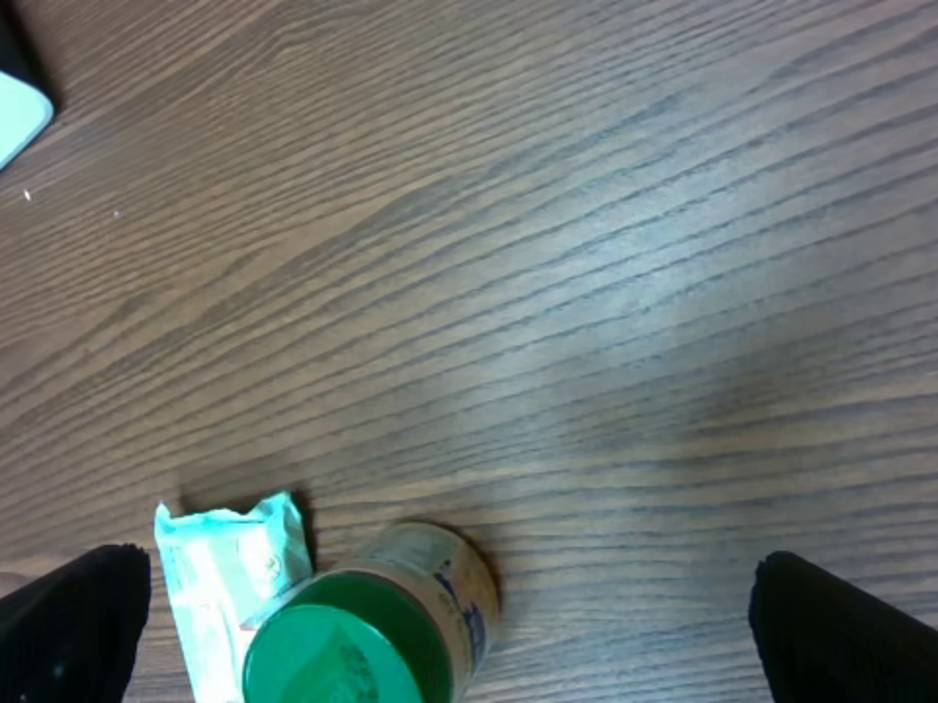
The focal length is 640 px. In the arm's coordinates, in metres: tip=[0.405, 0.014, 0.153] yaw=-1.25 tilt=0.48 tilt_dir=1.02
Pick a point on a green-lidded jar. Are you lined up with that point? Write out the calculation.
Green-lidded jar: at (382, 635)
Where the gripper would land: (584, 414)
Error right in the image ≈ -0.048 m
Error up in the image ≈ -0.056 m
Image right, in the arm's axes = (cos(yaw), sin(yaw)) = (cos(-1.25), sin(-1.25)) = (0.315, -0.949)
Image up, in the arm's axes = (-sin(yaw), cos(yaw)) = (0.949, 0.315)
Move = error right · image right + error up · image up = -0.048 · (0.315, -0.949) + (-0.056) · (0.949, 0.315) = (-0.068, 0.028) m
New position = tip + move = (0.405, 0.014) + (-0.068, 0.028) = (0.337, 0.042) m
Length of the move = √((-0.068)² + 0.028²) = 0.074 m
Lined up (within 0.02 m)? 0.074 ≥ 0.02, so no
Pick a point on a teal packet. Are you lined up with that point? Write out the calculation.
Teal packet: at (233, 555)
Where the gripper would land: (584, 414)
Error right in the image ≈ -0.144 m
Error up in the image ≈ -0.067 m
Image right, in the arm's axes = (cos(yaw), sin(yaw)) = (cos(-1.25), sin(-1.25)) = (0.315, -0.949)
Image up, in the arm's axes = (-sin(yaw), cos(yaw)) = (0.949, 0.315)
Move = error right · image right + error up · image up = -0.144 · (0.315, -0.949) + (-0.067) · (0.949, 0.315) = (-0.109, 0.116) m
New position = tip + move = (0.405, 0.014) + (-0.109, 0.116) = (0.296, 0.130) m
Length of the move = √((-0.109)² + 0.116²) = 0.159 m
Lined up (within 0.02 m)? 0.159 ≥ 0.02, so no
